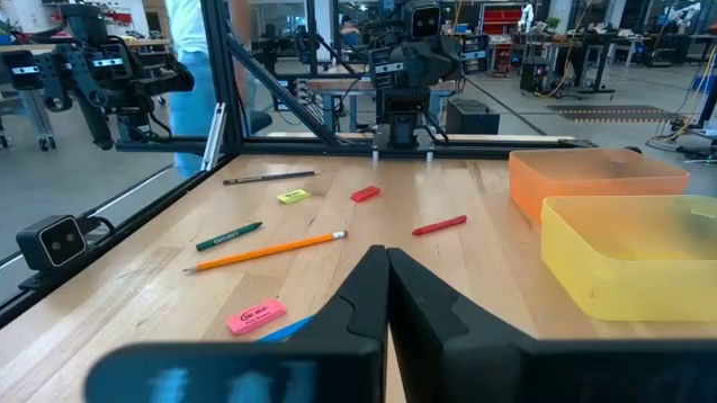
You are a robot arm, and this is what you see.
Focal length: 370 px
Say the depth of point (610, 245). Give it in centimeters. Answer: 41.2
closest to cam between point (267, 56) and point (286, 160)? Answer: point (286, 160)
Range to point (665, 196), in centimeters? Answer: 39.3
